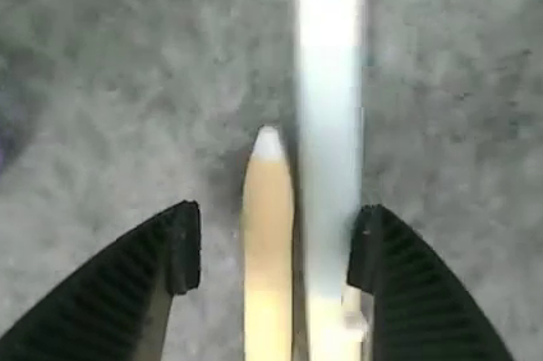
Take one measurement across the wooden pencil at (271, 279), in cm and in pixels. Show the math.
Physical span ~ 1.1 cm
Edges: (244, 279), (293, 280)
Span in the image = sqrt((293 - 244)**2 + (280 - 279)**2) = 49 px
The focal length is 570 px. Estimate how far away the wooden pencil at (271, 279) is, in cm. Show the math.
Depth = focal length * physical span / span in the image = 570 * 1.1 / 49 = 12.8 cm
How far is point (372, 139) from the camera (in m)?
0.127
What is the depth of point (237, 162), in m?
0.127
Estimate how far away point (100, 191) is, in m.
0.128
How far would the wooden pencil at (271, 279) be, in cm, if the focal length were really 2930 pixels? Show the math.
Depth = focal length * physical span / span in the image = 2930 * 1.1 / 49 = 65.8 cm
